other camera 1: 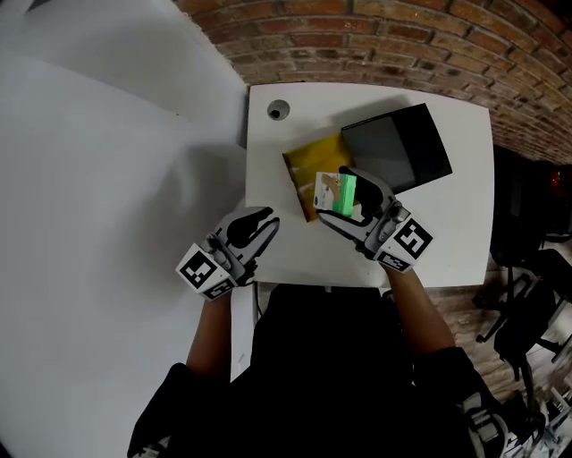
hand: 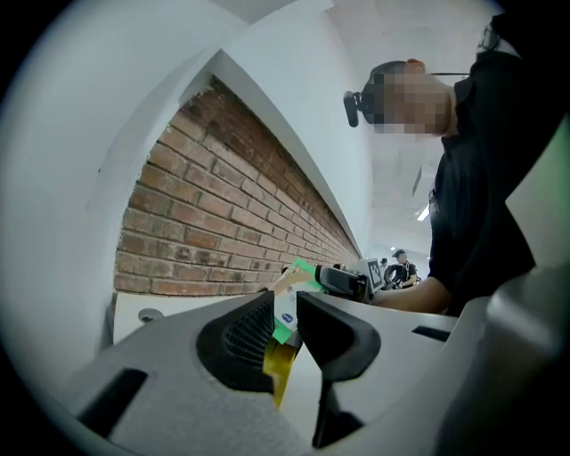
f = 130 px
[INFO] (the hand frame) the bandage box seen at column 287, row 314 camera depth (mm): 176
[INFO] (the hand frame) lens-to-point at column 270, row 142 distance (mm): 534
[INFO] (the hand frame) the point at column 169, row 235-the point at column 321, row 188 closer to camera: point at column 169, row 235
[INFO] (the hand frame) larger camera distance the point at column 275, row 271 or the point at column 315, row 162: point at column 275, row 271
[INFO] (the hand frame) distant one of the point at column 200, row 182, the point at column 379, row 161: point at column 379, row 161
